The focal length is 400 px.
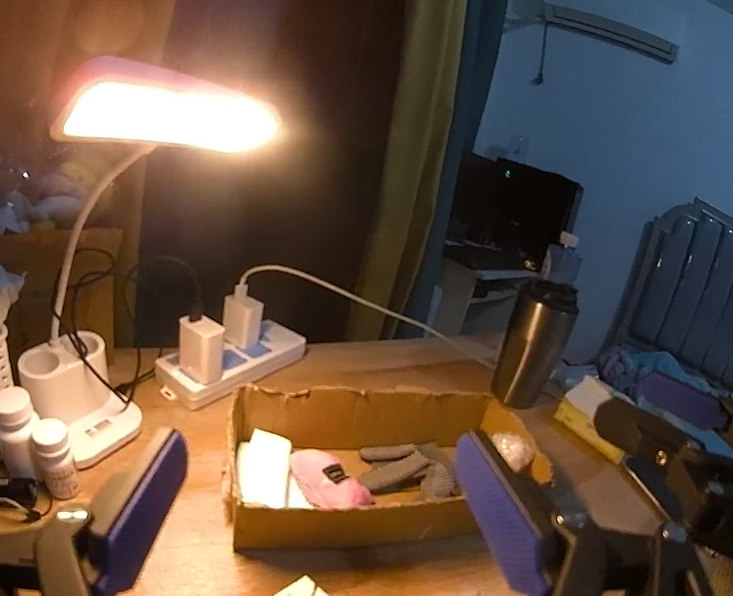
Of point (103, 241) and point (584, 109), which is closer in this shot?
point (103, 241)

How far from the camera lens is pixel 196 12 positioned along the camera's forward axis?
0.606m

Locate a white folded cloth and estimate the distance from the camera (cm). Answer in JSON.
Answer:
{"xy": [262, 469], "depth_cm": 28.1}

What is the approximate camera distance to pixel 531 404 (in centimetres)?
51.7

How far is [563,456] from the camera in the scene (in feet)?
1.397

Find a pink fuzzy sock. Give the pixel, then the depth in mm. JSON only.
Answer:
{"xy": [327, 480], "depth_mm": 280}

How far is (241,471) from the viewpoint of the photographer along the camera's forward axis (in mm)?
272

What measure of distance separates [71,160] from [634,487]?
0.772m

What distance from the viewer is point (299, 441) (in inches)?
13.62

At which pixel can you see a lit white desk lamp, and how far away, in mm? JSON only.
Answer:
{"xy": [166, 113], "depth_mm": 162}

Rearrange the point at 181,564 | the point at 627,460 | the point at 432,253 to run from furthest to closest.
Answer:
1. the point at 432,253
2. the point at 627,460
3. the point at 181,564

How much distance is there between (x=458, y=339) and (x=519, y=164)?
4.747 ft

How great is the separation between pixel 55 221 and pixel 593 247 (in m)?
2.228

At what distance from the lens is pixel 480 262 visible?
1.388 meters

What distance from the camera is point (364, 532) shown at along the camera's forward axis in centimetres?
24.9

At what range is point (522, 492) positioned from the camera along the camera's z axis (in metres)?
0.083

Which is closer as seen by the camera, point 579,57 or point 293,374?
point 293,374

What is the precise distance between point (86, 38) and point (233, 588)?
605 mm

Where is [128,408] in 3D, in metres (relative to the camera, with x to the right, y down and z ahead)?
(-0.224, 0.102, 0.318)

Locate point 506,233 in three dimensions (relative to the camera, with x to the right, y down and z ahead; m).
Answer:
(0.681, -0.318, 1.842)

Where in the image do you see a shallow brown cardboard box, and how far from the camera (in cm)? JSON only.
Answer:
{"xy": [353, 523], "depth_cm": 23.5}
